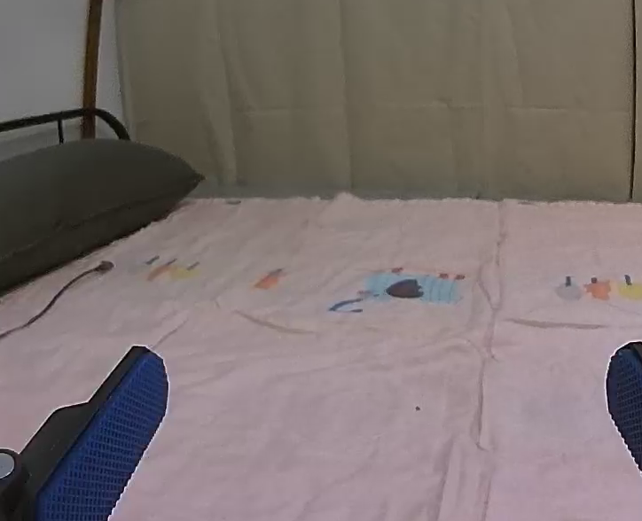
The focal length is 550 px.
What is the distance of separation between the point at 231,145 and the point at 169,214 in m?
0.296

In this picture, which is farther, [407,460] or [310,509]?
[407,460]

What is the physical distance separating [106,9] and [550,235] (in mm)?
1204

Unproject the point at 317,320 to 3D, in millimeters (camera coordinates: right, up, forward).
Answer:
(-5, -64, 587)

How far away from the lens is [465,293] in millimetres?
617

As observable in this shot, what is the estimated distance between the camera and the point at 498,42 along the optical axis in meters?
0.928

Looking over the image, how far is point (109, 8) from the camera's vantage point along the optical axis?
1.260 meters

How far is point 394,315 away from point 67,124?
101.9 centimetres

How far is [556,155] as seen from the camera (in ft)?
3.160

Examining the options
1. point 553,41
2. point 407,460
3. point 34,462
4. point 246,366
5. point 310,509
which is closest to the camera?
point 34,462

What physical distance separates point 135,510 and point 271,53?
1015 millimetres

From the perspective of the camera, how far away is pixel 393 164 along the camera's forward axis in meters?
1.110

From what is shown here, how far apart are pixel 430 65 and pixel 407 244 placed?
0.424 metres

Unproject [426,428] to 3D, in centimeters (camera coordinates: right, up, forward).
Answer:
(7.7, -12.8, 39.6)

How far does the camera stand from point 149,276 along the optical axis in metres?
0.754

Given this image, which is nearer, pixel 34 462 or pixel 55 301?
pixel 34 462

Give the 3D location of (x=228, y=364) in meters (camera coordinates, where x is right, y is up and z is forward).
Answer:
(-0.089, -0.100, 0.512)

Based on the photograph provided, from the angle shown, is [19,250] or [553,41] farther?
[553,41]

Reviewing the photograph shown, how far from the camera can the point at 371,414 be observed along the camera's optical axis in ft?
1.387

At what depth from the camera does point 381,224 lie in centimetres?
88.9

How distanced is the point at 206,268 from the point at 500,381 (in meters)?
0.460

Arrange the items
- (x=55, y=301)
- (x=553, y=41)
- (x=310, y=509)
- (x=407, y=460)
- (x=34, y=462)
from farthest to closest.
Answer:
(x=553, y=41) → (x=55, y=301) → (x=407, y=460) → (x=310, y=509) → (x=34, y=462)

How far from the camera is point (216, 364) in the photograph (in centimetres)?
51.5
